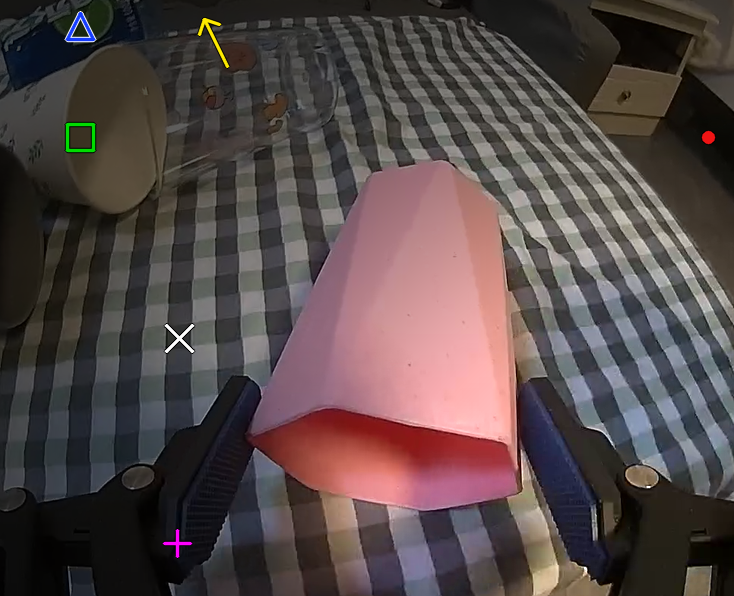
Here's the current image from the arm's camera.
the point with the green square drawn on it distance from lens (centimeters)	14.8
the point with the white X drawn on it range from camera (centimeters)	16.0
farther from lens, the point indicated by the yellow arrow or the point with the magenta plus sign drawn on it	point indicated by the yellow arrow
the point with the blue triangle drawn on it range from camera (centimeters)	21.1
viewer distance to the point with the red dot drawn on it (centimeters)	130.1
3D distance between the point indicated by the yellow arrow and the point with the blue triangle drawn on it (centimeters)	70.6
